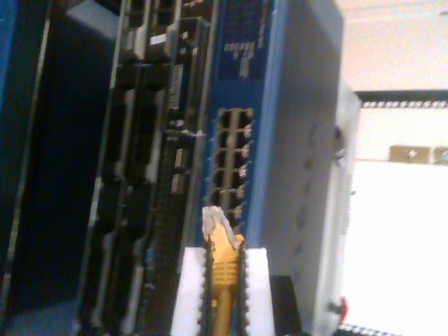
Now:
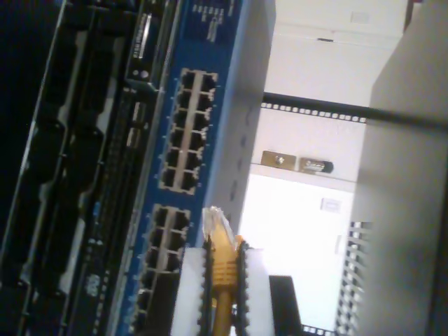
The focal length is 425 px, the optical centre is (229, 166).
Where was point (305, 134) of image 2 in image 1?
[438, 121]
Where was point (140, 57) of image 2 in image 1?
[175, 108]
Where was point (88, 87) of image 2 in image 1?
[136, 140]
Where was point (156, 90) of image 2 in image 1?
[193, 135]
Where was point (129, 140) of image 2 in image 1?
[174, 186]
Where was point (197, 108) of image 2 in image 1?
[236, 146]
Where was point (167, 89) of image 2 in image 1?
[206, 132]
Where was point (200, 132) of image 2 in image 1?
[239, 170]
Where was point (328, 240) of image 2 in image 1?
out of view
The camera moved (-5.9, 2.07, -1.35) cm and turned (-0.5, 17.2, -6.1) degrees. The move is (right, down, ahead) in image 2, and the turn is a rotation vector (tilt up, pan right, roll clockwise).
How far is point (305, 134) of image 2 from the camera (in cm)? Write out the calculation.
In image 1: (438, 121)
Lens distortion: small
With the camera's turn undone = (438, 121) rotated by (0.5, -17.2, 6.1) degrees = (300, 136)
Shift in x = 300 - 305 = -5 px, too small to triangulate
Estimated depth: about 331.5 cm
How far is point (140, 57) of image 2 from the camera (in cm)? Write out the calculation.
In image 1: (175, 108)
Lens distortion: small
With the camera's turn undone = (175, 108) rotated by (0.5, -17.2, 6.1) degrees = (44, 86)
Shift in x = 44 - 140 = -96 px
Pixels from centre = 44 - 229 = -185 px
Depth = (focal length * move right - pixels from centre * move ahead) / shift = (425 * (-5.9) - (-185) * (-1.35)) / (-96) = (-2507.5 - 249.75) / (-96) = -2757.25 / (-96) = 28.7 cm
